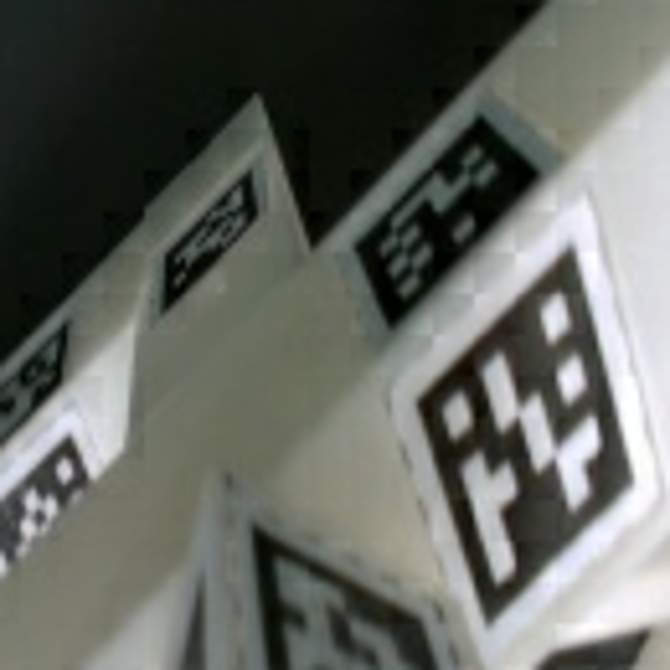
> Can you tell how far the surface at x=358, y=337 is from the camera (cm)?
Roughly 9.8 cm.
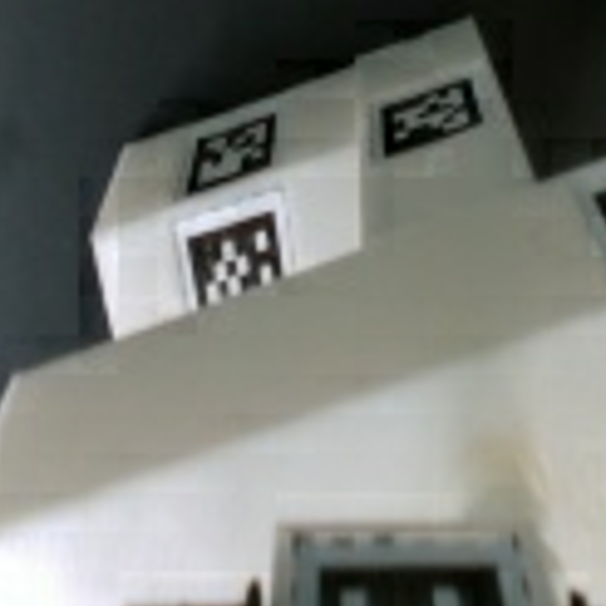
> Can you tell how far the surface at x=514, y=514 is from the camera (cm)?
Roughly 10.3 cm.
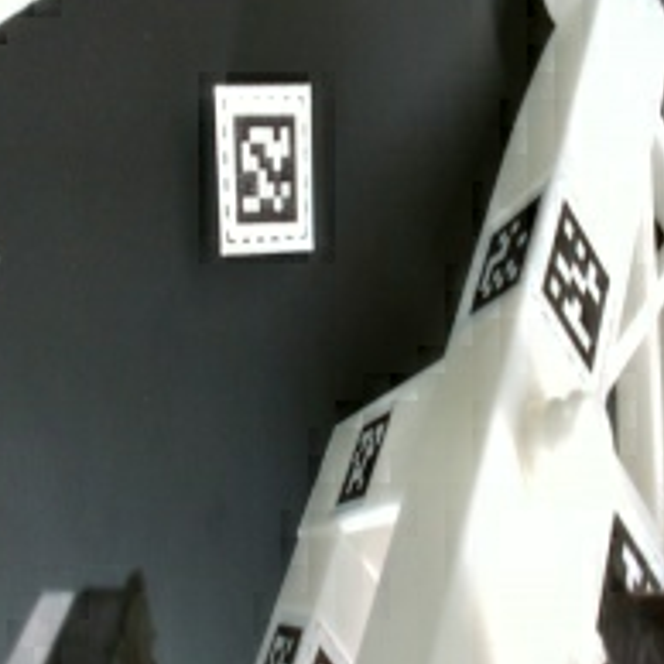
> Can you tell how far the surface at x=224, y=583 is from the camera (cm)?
Roughly 22.1 cm.
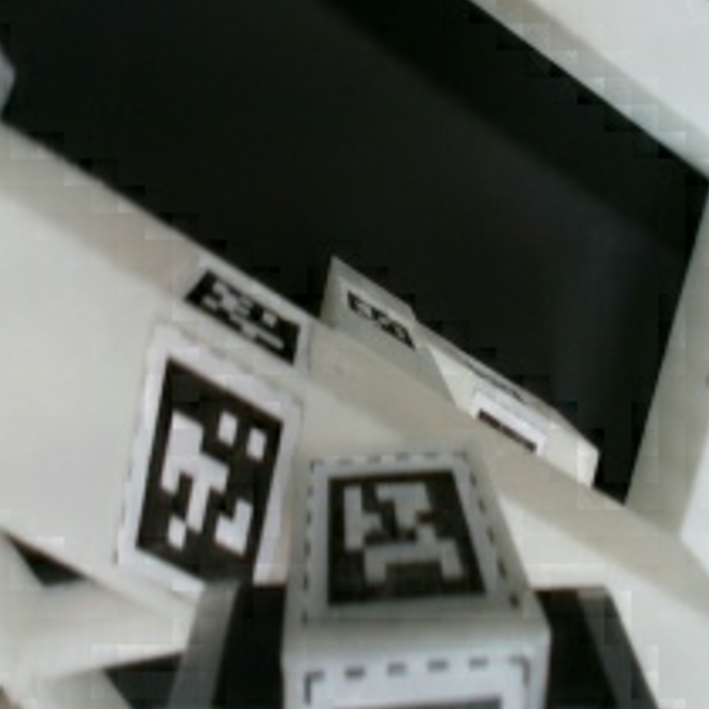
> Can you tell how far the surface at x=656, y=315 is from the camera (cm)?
Roughly 19.3 cm.
